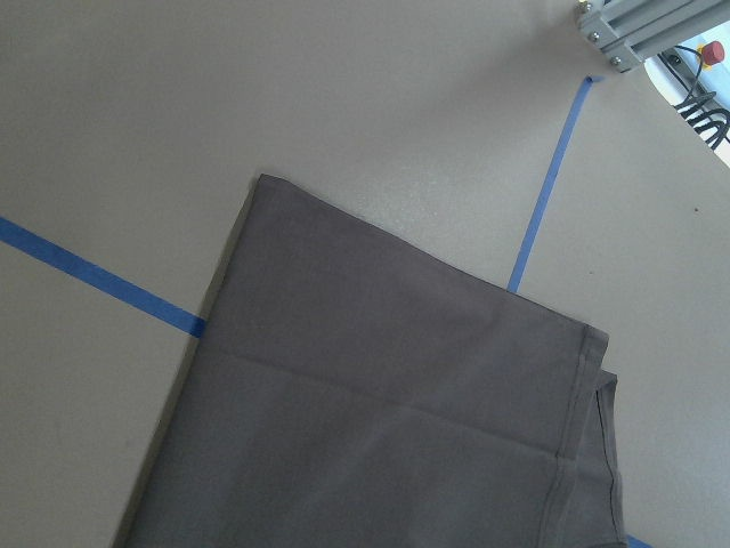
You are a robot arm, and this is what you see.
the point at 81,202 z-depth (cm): 26.9
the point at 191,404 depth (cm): 28.5
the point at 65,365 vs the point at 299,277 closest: point at 65,365
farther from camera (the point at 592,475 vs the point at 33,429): point at 592,475
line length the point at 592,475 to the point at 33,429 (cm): 39.4
